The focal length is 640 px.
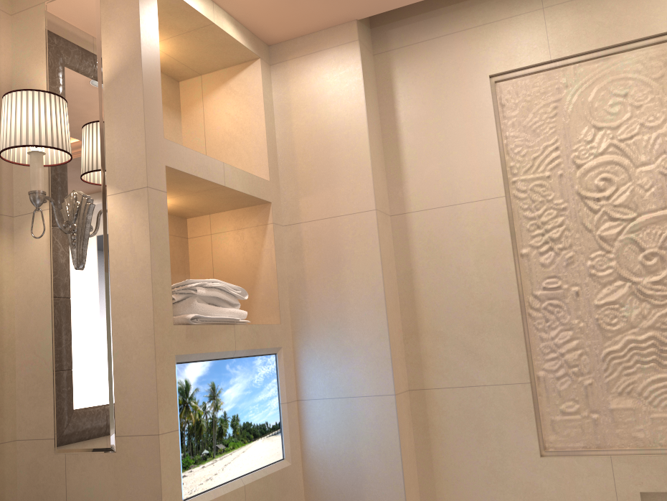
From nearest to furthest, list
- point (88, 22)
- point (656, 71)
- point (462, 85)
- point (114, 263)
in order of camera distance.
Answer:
point (114, 263) → point (88, 22) → point (656, 71) → point (462, 85)

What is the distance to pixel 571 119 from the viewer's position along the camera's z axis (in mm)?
2174

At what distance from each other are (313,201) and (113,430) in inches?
42.0

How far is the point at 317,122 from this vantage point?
2.37m

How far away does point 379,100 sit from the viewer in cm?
244

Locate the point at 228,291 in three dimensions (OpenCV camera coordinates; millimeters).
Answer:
(-331, 130, 2006)

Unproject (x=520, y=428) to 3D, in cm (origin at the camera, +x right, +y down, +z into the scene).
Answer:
(62, 59, 211)

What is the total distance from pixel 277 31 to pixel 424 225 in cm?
91

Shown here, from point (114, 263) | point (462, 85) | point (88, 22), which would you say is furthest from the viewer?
point (462, 85)

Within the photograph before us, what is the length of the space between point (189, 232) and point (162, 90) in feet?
1.82

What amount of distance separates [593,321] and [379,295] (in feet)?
2.32

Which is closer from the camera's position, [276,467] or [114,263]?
[114,263]

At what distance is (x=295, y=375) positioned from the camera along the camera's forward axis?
2.30 metres

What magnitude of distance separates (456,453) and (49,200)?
5.00ft

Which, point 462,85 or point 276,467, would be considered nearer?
point 276,467

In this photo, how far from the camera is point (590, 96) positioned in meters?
2.16

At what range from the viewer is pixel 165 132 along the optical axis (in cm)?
242

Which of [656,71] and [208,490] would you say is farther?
[656,71]

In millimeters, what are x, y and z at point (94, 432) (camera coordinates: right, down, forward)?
(-627, 476, 1672)

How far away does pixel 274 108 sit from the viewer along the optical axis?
8.04 ft

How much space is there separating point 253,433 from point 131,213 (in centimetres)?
81

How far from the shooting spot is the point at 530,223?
2194 millimetres

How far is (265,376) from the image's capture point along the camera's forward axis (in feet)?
7.04
